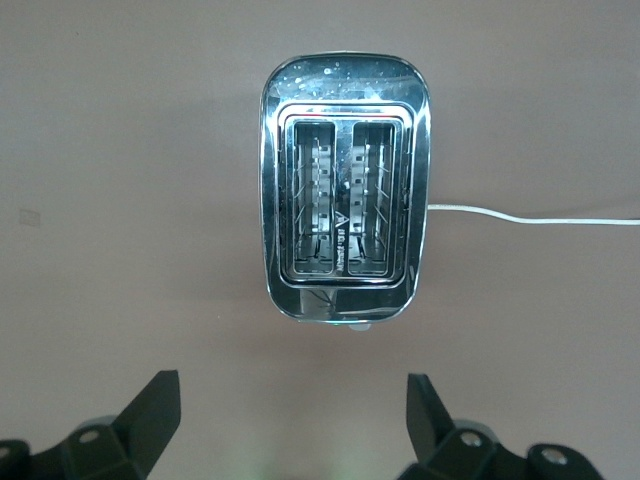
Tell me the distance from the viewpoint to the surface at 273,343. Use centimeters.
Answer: 59.5cm.
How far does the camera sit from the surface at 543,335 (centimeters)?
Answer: 58.2cm.
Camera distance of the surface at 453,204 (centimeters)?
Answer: 53.6cm.
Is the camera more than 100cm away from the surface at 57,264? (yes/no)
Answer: No.
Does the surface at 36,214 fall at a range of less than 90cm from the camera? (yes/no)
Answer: Yes.
